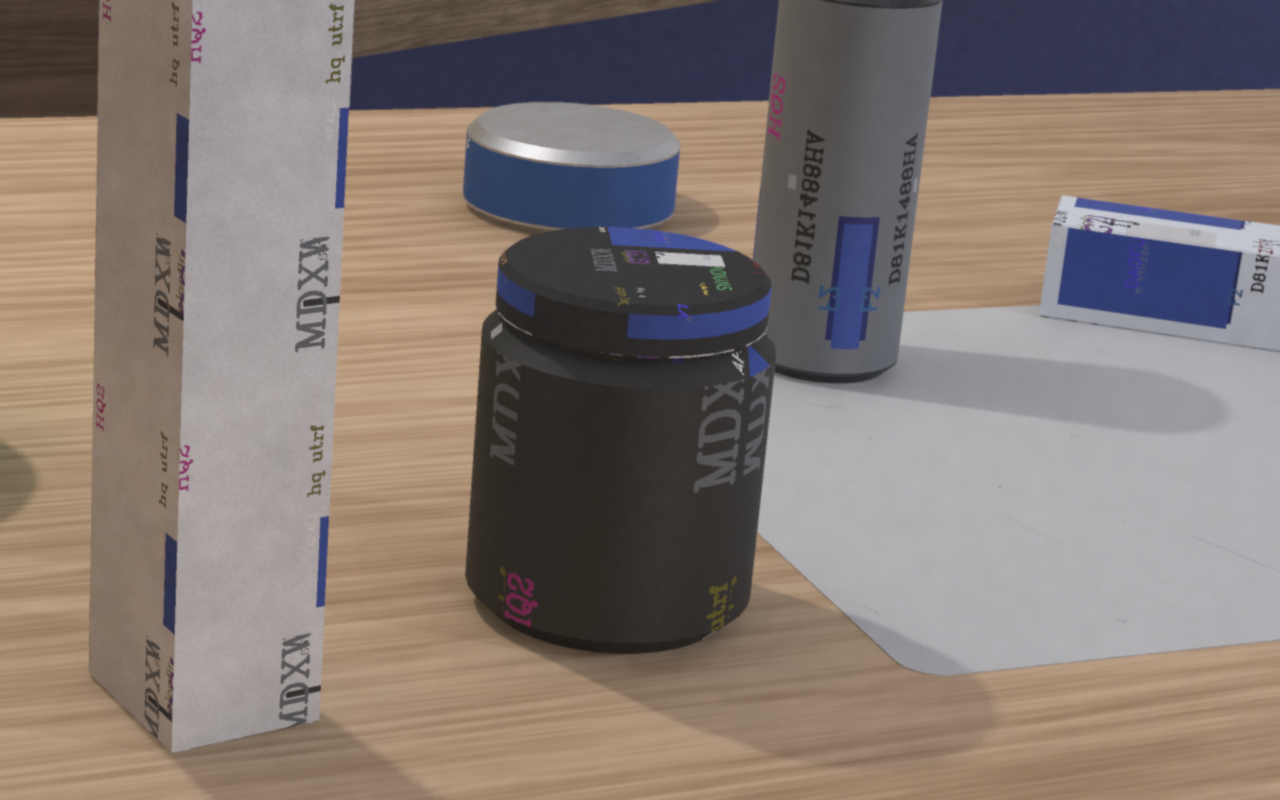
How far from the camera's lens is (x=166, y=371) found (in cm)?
59.3

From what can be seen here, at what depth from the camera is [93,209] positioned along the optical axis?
102.2 centimetres

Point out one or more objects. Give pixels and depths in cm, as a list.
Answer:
- can (570, 167): 102.5 cm

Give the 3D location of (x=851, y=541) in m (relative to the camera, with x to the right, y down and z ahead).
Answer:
(0.061, 0.041, 0.773)

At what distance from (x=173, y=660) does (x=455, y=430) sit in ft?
0.763

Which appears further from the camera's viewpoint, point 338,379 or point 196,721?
point 338,379

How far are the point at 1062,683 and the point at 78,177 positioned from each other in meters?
0.520

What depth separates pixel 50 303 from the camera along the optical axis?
35.97 inches

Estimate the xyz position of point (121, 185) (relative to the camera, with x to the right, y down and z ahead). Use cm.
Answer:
(-11.6, -4.8, 60.0)

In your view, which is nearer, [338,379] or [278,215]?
[278,215]

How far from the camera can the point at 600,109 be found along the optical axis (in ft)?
3.587

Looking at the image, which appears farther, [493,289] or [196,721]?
[493,289]

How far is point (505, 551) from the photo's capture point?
2.251 feet

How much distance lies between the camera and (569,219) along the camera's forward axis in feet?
3.386

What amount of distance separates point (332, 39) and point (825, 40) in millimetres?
310

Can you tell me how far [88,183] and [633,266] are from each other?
43.0 cm

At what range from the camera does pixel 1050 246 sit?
0.984 meters

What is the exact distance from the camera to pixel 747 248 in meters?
1.047
